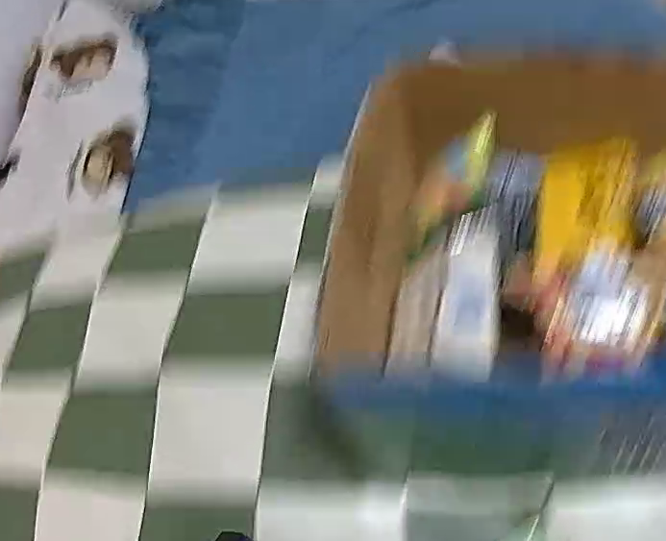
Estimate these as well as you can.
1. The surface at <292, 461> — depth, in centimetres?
31.0 centimetres
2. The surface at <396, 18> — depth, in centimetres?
127.4 centimetres
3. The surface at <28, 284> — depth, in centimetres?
46.0 centimetres
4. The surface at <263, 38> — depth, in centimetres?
131.1 centimetres
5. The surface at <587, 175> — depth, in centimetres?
34.7 centimetres
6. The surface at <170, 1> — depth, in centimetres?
146.0 centimetres
